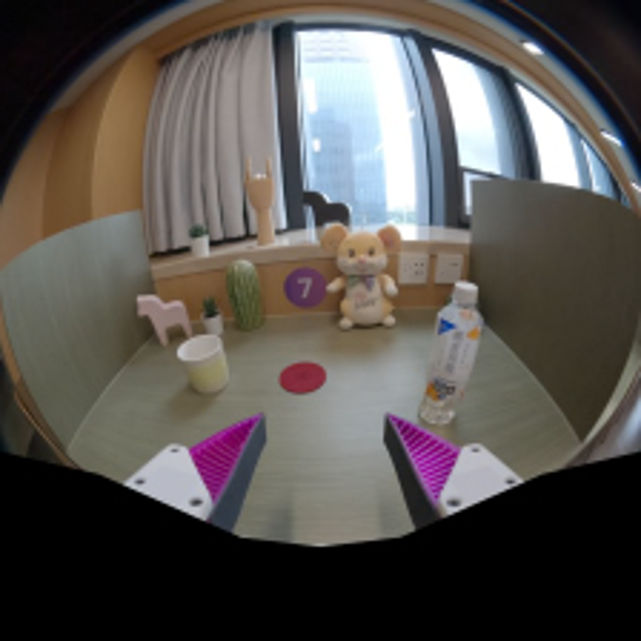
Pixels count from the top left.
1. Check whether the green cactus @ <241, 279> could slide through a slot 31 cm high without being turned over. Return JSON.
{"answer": true}
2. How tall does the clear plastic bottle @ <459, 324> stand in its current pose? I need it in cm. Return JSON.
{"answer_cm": 20.9}
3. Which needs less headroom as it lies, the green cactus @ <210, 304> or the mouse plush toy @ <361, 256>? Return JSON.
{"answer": "green cactus"}
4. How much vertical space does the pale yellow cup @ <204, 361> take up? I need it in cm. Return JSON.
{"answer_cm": 8.5}
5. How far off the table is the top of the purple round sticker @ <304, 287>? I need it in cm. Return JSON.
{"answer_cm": 12.9}
